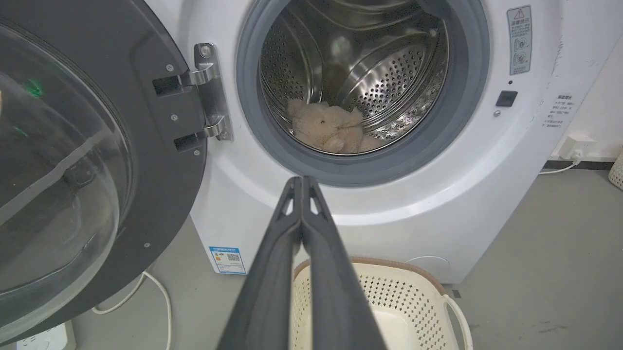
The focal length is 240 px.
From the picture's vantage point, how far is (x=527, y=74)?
311 mm

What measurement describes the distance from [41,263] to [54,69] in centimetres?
25.8

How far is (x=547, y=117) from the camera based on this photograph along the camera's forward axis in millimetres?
323

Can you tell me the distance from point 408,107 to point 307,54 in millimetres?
345

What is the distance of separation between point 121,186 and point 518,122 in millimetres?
555

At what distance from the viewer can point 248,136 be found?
15.78 inches

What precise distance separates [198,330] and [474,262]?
64.8 centimetres

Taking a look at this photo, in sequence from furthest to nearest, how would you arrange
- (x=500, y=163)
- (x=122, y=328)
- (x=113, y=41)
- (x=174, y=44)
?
(x=122, y=328) > (x=500, y=163) > (x=174, y=44) > (x=113, y=41)

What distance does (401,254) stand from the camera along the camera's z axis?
518mm

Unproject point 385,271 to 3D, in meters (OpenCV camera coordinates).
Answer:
(0.166, 0.188, 0.510)

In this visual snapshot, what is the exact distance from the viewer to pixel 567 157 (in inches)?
37.06

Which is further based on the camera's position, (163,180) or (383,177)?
(383,177)

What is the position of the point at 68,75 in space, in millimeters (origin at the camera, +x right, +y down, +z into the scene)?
(-233, -106, 225)

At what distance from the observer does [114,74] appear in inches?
9.75

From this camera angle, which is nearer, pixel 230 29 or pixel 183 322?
pixel 230 29

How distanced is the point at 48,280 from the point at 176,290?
0.35 metres

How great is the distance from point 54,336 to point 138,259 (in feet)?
1.31

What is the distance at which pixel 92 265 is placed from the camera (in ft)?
0.84

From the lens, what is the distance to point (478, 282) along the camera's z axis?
2.039 feet

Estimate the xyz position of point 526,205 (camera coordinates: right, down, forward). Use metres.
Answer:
(0.770, 0.080, 0.808)

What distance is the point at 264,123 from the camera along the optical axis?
1.255 ft

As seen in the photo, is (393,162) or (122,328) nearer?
(393,162)

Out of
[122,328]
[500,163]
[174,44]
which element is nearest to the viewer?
[174,44]
